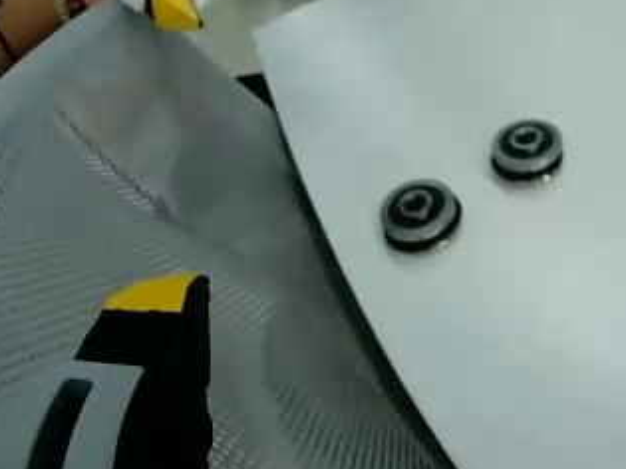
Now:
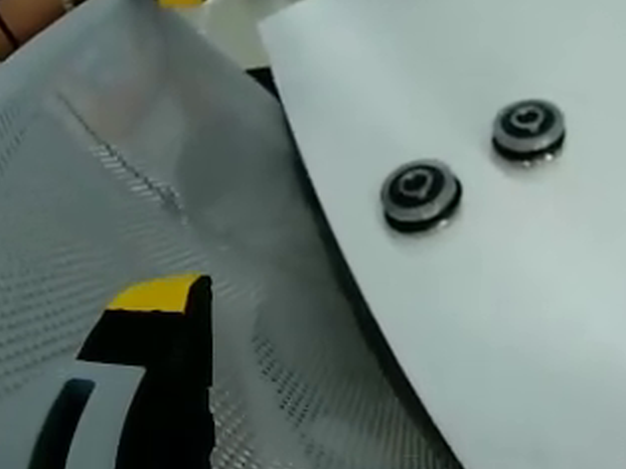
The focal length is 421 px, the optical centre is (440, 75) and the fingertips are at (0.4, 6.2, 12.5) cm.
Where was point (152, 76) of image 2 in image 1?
[146, 87]
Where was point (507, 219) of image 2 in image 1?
[507, 239]
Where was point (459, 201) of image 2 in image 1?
[458, 222]
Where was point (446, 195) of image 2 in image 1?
[446, 216]
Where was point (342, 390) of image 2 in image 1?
[342, 408]
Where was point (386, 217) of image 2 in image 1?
[386, 237]
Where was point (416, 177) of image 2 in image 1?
[415, 198]
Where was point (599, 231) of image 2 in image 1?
[597, 249]
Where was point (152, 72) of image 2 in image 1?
[146, 83]
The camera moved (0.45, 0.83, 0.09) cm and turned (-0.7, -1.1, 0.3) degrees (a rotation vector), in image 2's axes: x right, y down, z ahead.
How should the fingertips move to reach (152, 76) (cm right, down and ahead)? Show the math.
Same point in image 1: (146, 87)
Lens distortion: too large to triangulate
Estimated depth ≈ 25.8 cm
Right of the camera ≈ -21.3 cm
Down from the camera ≈ 0.1 cm
Offset = (right, down, depth) − fingertips = (-21.3, 0.1, 25.8) − (0.4, 6.2, 12.5) = (-21.7, -6.1, 13.3) cm
Between the fingers? no
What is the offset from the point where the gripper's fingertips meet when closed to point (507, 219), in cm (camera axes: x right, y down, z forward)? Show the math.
Same point in image 1: (507, 239)
Lens distortion: too large to triangulate
Estimated depth ≈ 20.5 cm
Right of the camera ≈ 3.4 cm
Down from the camera ≈ 7.4 cm
Offset = (right, down, depth) − fingertips = (3.4, 7.4, 20.5) − (0.4, 6.2, 12.5) = (3.0, 1.2, 8.0) cm
Between the fingers? no
